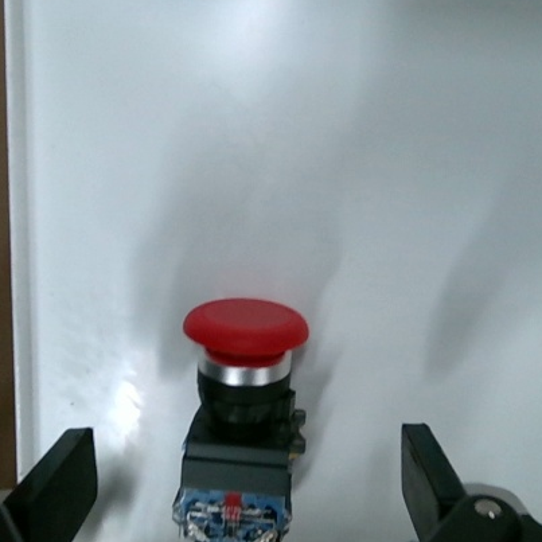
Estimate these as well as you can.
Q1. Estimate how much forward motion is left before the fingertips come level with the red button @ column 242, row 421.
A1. 1.5 cm

